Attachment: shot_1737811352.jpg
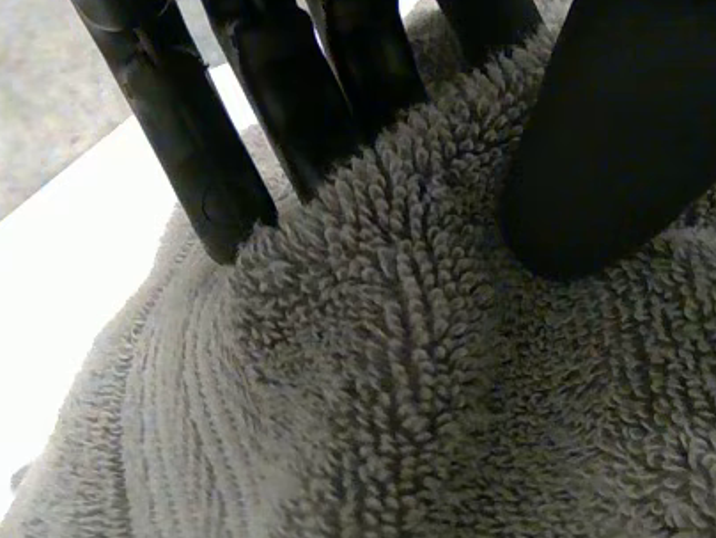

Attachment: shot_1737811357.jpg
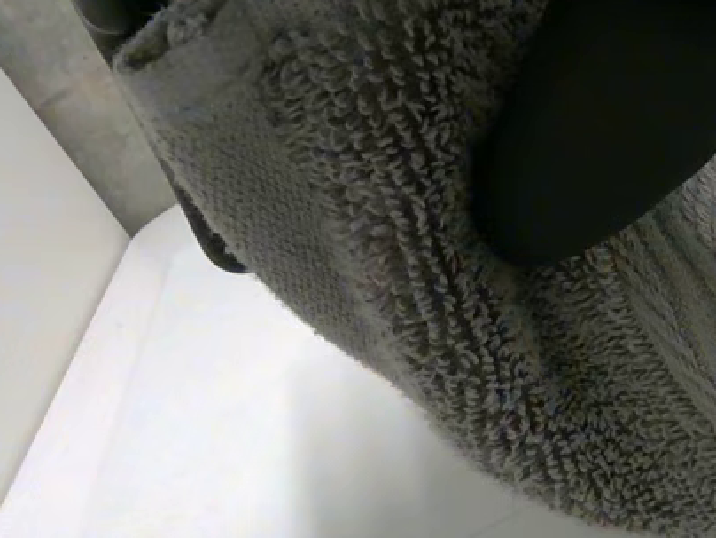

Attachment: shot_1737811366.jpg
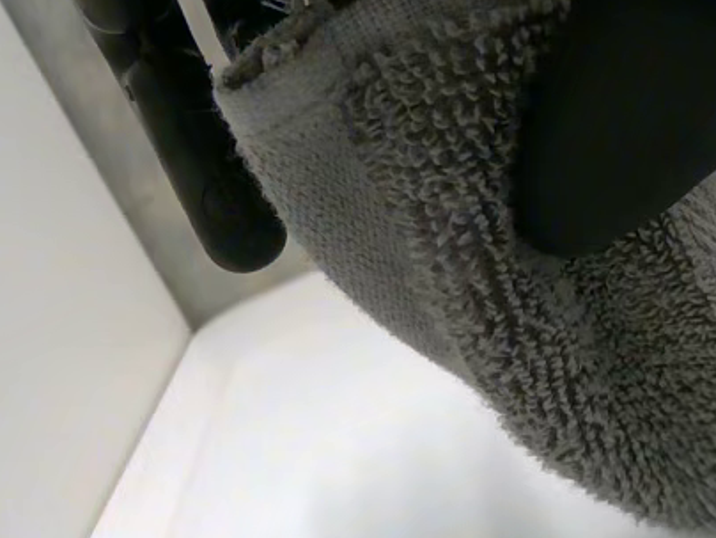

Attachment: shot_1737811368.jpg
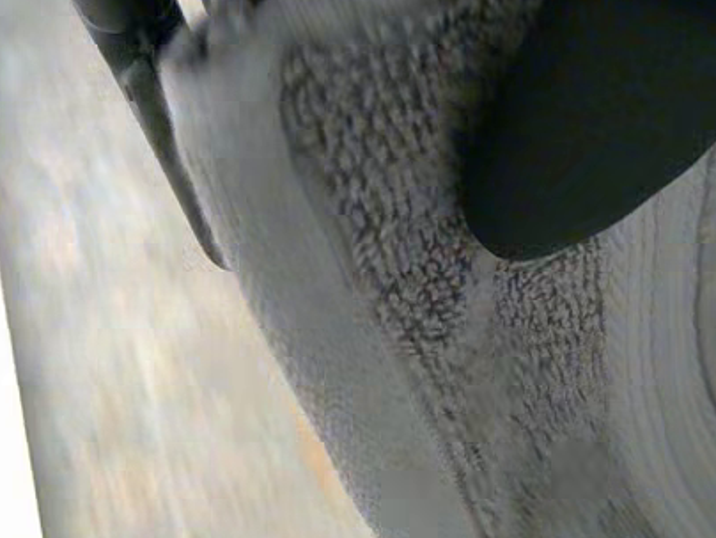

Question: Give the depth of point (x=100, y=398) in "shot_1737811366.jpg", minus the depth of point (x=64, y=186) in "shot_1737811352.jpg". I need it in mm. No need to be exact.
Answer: -198 millimeters.

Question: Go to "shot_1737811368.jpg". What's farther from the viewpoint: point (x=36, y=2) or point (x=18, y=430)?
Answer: Point (x=36, y=2).

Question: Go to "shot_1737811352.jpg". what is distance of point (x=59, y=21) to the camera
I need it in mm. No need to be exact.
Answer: Approx. 824 millimeters.

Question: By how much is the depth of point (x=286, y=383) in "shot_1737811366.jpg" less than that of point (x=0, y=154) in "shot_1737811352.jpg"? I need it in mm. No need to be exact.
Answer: 244 millimeters.

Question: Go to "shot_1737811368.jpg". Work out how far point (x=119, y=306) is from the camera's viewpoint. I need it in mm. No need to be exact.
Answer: Approx. 676 millimeters.

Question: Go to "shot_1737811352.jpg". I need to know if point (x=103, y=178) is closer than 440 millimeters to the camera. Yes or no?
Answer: No.

